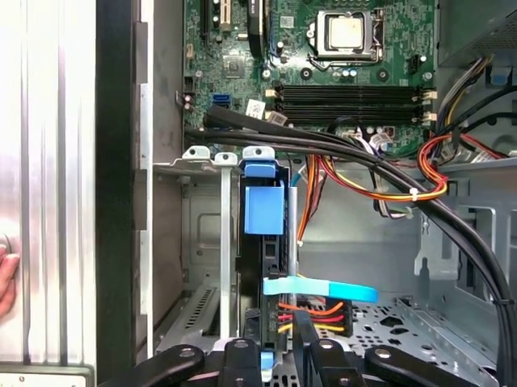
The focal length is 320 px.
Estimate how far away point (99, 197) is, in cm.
15.9
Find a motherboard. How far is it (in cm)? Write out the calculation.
Location: (313, 62)
Endpoints: (184, 78), (433, 78)
Size in the image = 433 - 184 = 249 px
True size: about 24.3 cm
Depth = focal length * true size / size in the image = 320 * 24.3 / 249 = 31.2 cm
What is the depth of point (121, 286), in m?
0.160
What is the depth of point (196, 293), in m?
0.303
